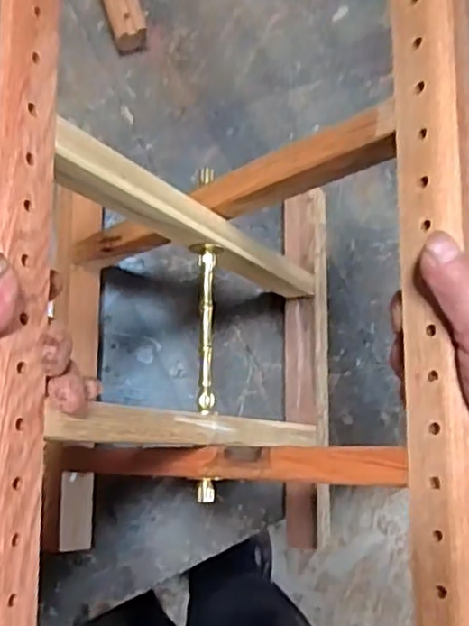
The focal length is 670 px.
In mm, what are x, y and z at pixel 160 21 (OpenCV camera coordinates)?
(-73, -284, 683)

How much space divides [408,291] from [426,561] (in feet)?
0.417

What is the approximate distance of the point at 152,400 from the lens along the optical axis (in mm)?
603

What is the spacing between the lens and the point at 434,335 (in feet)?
1.039

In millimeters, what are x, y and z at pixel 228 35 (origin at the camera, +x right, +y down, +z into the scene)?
(-6, -271, 685)

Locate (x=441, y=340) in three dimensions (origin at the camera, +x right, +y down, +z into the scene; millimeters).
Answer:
(96, 14, 311)

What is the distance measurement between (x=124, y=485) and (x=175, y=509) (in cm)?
5.1

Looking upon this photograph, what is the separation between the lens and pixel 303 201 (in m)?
0.623

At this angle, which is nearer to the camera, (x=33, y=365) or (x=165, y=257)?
(x=33, y=365)

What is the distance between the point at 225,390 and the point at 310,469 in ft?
0.837

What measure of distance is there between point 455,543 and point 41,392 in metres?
0.198

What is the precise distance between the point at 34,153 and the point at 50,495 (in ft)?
1.108

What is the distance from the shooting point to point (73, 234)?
0.598 metres

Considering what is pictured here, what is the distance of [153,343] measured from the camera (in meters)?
0.617

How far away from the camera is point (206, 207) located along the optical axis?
1.486ft

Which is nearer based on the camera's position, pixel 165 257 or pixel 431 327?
pixel 431 327

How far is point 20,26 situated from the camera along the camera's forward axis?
31.7 centimetres

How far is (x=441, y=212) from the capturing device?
0.324 m

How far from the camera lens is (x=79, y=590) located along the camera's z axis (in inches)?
21.88

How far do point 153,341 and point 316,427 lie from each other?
0.548ft
